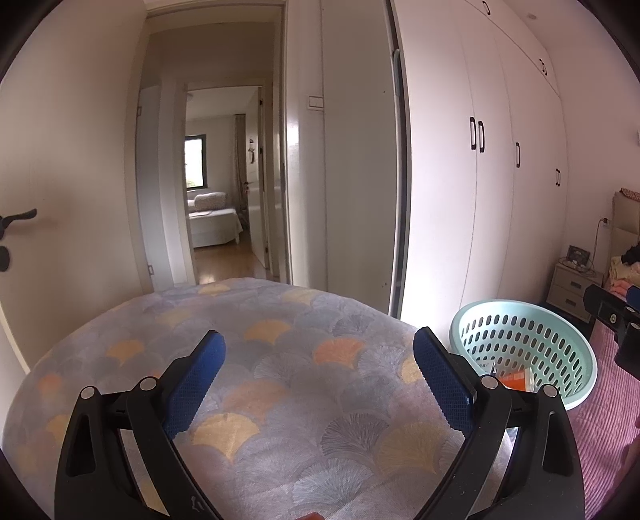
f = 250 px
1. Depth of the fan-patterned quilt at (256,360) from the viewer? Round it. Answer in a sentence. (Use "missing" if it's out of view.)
I'd estimate 24 cm.
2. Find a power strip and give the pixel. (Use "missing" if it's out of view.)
missing
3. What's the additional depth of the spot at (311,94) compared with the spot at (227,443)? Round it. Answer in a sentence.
That's about 80 cm.
